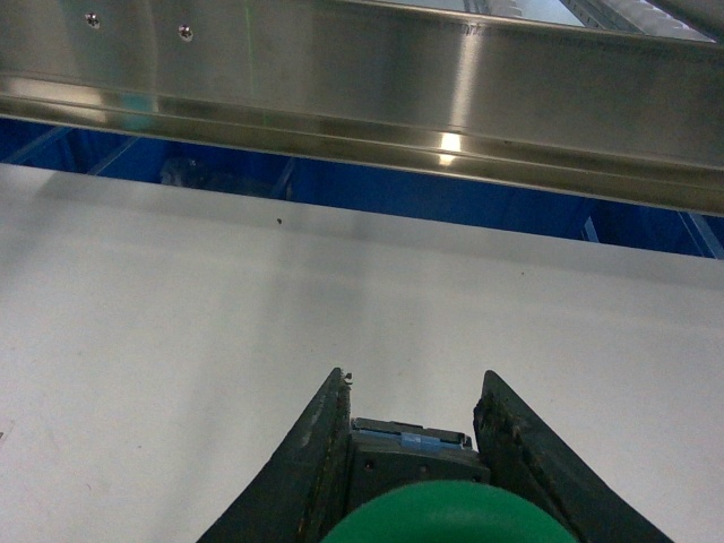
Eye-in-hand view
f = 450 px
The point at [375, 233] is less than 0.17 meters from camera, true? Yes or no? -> No.
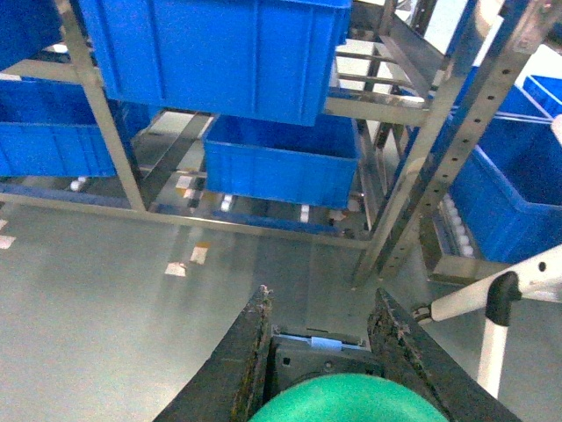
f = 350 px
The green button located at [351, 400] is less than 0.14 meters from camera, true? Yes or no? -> Yes.
